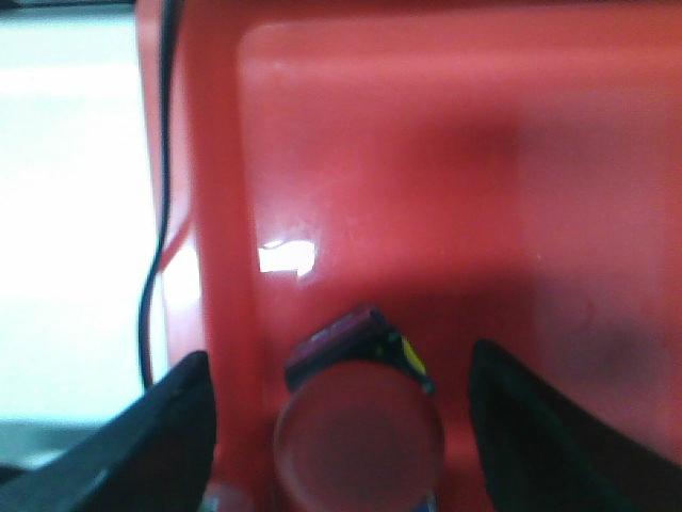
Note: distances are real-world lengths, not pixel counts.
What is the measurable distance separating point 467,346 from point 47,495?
150 millimetres

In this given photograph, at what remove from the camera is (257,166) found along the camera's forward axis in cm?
18.4

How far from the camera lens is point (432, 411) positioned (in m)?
0.12

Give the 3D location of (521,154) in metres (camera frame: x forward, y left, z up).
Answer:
(0.186, -0.065, 0.032)

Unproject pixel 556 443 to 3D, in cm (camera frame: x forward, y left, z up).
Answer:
(7.5, -3.1, -2.8)

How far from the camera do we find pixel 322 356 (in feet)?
0.52

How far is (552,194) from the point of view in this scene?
0.615ft

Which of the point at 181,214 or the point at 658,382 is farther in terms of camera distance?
the point at 658,382

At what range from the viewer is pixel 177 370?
10.2 cm

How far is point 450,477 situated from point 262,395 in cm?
7.5

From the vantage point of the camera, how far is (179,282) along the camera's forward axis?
15.7 centimetres

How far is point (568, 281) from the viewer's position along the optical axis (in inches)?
7.46

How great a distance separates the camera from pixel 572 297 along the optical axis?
0.623ft

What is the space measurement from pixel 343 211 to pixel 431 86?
0.05 meters

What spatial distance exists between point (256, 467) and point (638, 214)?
16.1 cm

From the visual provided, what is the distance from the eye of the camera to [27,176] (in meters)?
0.18

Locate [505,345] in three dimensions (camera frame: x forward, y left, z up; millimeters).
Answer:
(191, -61, -37)

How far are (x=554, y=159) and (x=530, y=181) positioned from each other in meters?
0.01

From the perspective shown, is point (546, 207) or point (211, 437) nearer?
point (211, 437)

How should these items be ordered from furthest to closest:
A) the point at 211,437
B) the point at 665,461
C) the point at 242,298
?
the point at 242,298 → the point at 211,437 → the point at 665,461

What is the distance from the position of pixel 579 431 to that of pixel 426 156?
12.2 cm

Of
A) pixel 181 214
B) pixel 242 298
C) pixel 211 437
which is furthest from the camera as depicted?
pixel 242 298

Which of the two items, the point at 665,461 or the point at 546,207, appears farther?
the point at 546,207
